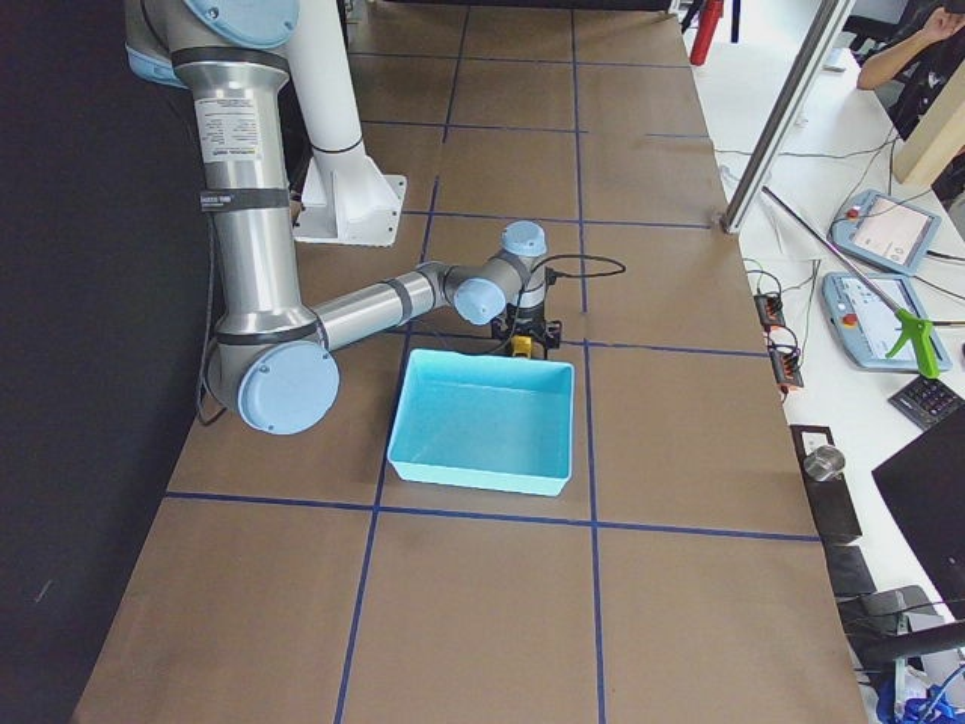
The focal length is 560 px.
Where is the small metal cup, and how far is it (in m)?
(825, 462), 1.091 m
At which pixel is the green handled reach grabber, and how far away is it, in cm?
(917, 329), 123.6 cm
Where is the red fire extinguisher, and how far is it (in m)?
(707, 21), 2.013 m
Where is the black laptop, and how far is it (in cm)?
(923, 483), 89.6 cm
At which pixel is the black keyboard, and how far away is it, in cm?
(923, 401), 126.2 cm
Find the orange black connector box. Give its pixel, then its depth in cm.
(769, 308), 138.0 cm
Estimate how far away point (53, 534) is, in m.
0.896
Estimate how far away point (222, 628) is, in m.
0.911
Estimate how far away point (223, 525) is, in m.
1.006
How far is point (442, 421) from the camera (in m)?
1.120
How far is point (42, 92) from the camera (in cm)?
77.2
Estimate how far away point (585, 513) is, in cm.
101.8
